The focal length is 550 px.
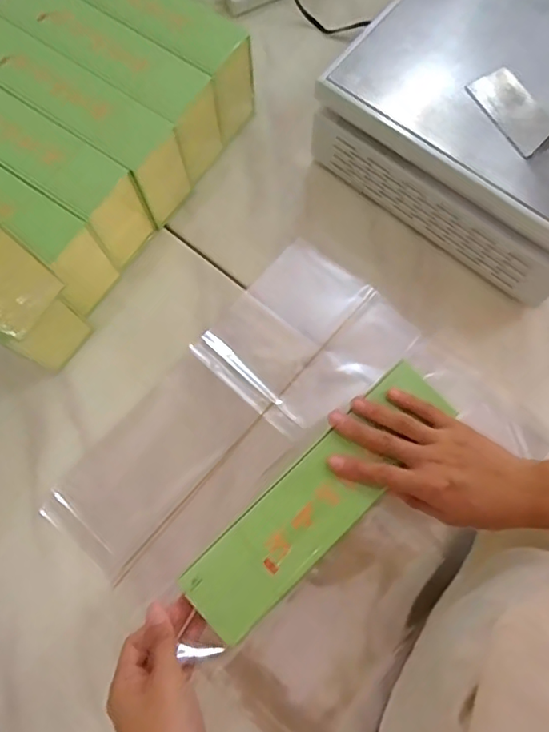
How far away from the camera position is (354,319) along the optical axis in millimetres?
620

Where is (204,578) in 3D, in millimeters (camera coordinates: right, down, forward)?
(-55, 167, 436)

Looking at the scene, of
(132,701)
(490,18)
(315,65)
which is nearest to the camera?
(132,701)

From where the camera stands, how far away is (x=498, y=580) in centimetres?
42.9

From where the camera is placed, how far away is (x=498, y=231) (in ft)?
1.755

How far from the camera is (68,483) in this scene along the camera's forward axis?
0.572 metres

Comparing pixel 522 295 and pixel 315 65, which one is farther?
pixel 315 65

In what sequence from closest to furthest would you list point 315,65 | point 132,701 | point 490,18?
point 132,701
point 490,18
point 315,65

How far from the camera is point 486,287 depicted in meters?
0.619

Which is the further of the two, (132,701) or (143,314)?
(143,314)

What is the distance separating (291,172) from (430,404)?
0.364 meters

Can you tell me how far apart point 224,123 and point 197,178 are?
0.071 metres

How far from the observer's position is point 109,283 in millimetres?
611

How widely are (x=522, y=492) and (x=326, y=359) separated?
0.249m

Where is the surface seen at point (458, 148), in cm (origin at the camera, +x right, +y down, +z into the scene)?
(17.5, -20.6, 51.0)

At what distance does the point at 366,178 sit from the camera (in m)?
0.611

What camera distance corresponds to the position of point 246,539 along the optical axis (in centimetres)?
44.6

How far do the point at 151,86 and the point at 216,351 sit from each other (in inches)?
11.23

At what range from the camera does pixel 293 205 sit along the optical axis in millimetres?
656

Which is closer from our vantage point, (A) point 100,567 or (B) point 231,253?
(A) point 100,567

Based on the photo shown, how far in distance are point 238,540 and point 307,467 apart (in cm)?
8.1

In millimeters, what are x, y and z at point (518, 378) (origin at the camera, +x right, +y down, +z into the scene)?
(270, 13, 603)

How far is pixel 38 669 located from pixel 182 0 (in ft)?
2.295
